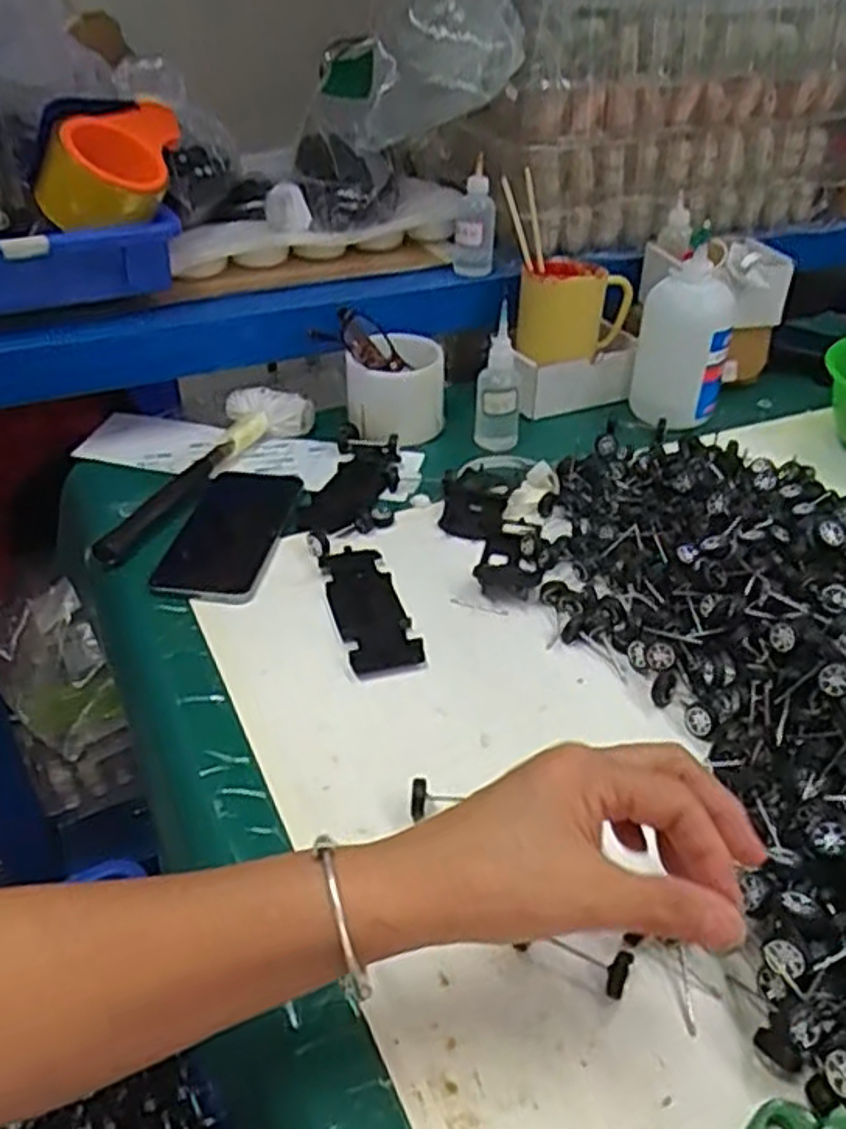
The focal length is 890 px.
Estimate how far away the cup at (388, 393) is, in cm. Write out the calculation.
Endpoints: (401, 332), (401, 447)
Real size ≈ 10.3 cm
Size in pixels = 447 − 332 = 115 px
Depth = focal length × real size ÷ size in pixels = 890 × 10.3 ÷ 115 = 79.7 cm
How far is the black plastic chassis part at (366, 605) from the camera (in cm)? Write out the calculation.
Endpoints: (347, 547), (393, 674)
Real size ≈ 9.3 cm
Size in pixels = √((393 − 347)² + (674 − 547)²) = 135 px
Depth = focal length × real size ÷ size in pixels = 890 × 9.3 ÷ 135 = 61.3 cm
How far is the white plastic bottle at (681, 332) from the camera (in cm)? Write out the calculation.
Endpoints: (700, 256), (667, 429)
Real size ≈ 16.2 cm
Size in pixels = √((700 − 667)² + (429 − 256)²) = 176 px
Depth = focal length × real size ÷ size in pixels = 890 × 16.2 ÷ 176 = 81.9 cm
